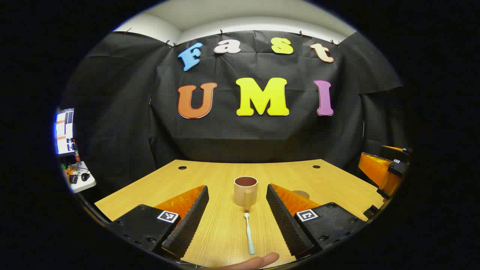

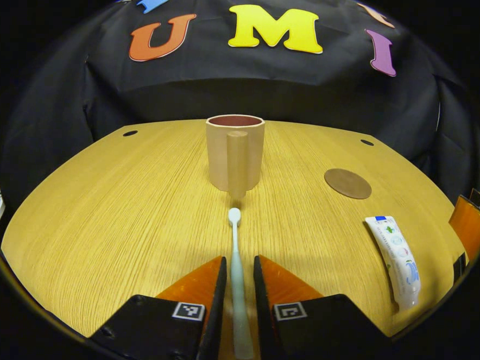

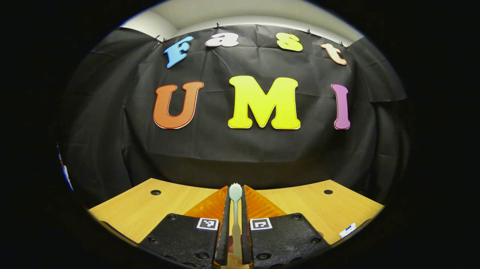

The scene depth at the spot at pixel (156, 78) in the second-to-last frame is 47.3 centimeters.
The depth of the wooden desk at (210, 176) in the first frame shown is 51.3 centimeters.
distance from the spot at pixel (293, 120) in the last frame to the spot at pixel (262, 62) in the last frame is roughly 38.9 centimeters
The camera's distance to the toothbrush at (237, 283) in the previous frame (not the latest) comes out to 11.2 centimeters.
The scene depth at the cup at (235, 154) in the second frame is 15.2 centimeters.
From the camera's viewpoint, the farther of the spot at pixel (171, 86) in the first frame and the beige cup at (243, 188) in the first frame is the spot at pixel (171, 86) in the first frame.
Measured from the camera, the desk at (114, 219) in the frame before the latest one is 17.5 centimeters away.
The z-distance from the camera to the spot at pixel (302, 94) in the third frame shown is 49.2 centimeters.
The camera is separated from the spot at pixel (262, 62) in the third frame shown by 51.4 centimeters.
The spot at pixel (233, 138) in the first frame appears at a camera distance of 71.1 centimeters.
